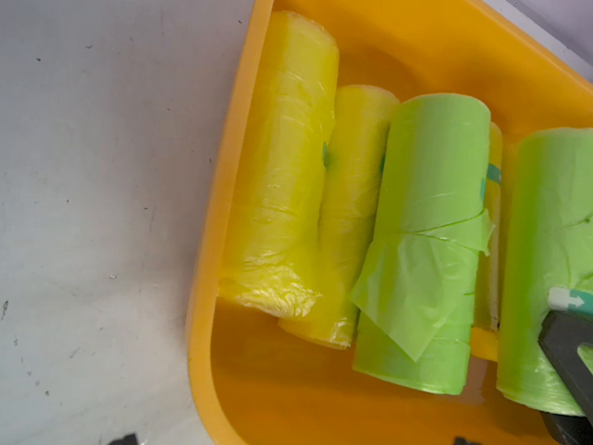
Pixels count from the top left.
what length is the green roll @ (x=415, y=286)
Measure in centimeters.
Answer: approximately 12.5 cm
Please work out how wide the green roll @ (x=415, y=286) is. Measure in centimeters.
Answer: approximately 5.2 cm
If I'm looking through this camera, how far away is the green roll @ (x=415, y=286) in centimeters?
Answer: approximately 17.8 cm
